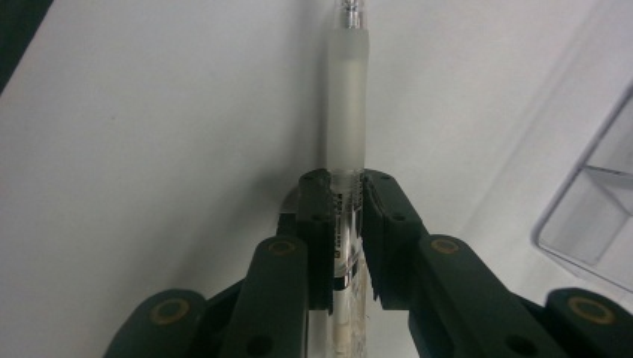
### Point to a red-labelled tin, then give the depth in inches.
Not in frame

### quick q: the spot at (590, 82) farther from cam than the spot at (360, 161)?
Yes

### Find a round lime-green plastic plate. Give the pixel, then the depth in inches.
No round lime-green plastic plate in view

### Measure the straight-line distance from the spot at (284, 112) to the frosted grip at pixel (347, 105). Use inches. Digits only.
1.1

